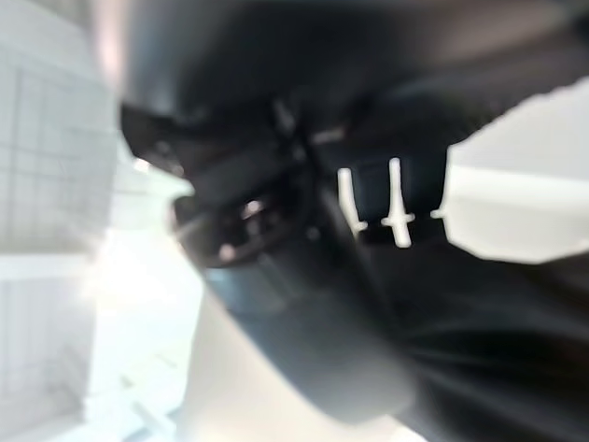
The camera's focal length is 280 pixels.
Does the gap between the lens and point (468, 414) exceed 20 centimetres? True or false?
False.
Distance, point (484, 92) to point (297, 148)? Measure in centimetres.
4.2
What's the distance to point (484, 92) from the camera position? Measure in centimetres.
6.2
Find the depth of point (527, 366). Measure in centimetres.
6.8
